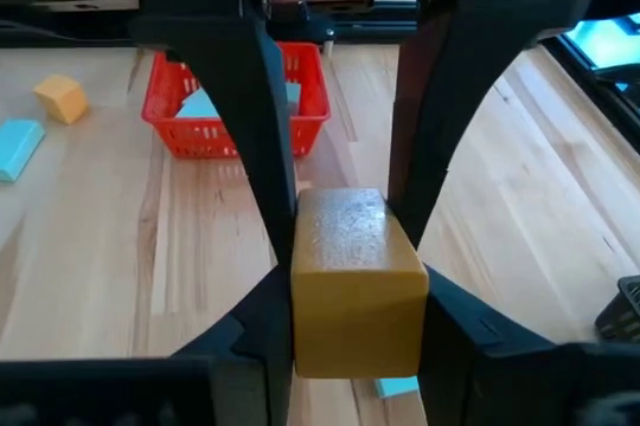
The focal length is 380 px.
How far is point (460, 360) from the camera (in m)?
0.066
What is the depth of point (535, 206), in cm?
36.1
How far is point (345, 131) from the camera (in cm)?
39.7
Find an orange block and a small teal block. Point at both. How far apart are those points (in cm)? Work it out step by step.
Orange block: at (59, 92), depth ≈ 35.3 cm
Small teal block: at (7, 152), depth ≈ 32.6 cm
Gap across the image ≈ 6.5 cm
Depth gap = 35.3 - 32.6 = 2.7 cm
Total distance = √(gap across the image² + depth gap²) = √(6.5² + 2.7²) = 7.0 cm
